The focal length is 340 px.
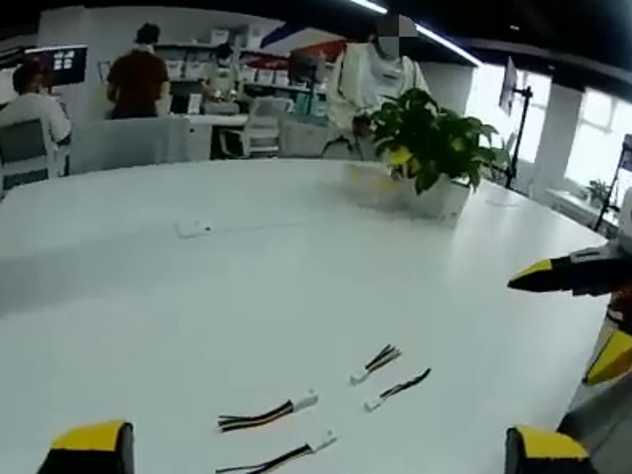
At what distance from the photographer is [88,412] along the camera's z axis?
0.22m

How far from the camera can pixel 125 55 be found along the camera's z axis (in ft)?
6.98

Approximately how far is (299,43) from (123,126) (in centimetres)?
559.7

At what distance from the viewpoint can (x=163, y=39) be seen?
4646mm

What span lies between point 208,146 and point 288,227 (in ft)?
9.43

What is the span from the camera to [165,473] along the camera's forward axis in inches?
7.37

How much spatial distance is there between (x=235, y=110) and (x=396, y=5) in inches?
117.73

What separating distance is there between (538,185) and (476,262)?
495.1cm

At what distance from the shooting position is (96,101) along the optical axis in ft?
10.24

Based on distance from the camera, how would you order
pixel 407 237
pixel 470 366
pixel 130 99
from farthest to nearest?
pixel 130 99 → pixel 407 237 → pixel 470 366

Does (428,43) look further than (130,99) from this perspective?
Yes

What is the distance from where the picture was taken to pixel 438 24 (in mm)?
4499

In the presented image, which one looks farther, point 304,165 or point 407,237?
point 304,165

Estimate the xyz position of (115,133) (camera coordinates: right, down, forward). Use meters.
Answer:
(-0.721, -0.391, 1.024)

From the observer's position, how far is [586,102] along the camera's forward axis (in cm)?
360.6

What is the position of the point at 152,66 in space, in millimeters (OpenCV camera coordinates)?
(-1331, -1424, 2268)

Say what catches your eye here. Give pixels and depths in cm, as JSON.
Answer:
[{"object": "counter", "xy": [139, 276], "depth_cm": 42.6}]

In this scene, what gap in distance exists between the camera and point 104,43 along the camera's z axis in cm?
410.1
